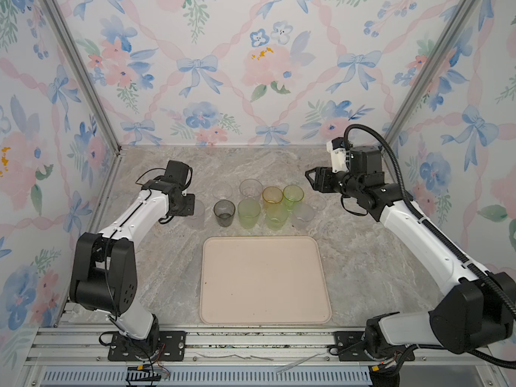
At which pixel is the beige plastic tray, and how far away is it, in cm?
(246, 280), 86.9 cm
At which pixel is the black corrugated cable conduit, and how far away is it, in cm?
(444, 237), 48.0 cm
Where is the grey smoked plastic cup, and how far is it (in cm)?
(224, 211), 104.2 cm
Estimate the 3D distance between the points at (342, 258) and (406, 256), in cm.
21.9
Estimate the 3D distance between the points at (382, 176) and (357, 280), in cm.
41.4
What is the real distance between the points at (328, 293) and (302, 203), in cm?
29.7
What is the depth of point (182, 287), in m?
0.860
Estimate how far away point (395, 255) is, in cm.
93.3
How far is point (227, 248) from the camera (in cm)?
95.9
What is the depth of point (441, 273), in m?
0.462
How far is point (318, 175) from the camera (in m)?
0.748
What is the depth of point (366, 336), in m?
0.691
